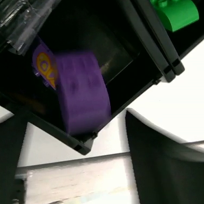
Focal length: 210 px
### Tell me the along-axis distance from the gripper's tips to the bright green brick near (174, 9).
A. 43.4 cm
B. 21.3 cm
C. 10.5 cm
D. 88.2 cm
C. 10.5 cm

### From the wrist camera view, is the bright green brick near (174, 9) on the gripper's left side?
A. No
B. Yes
A. No

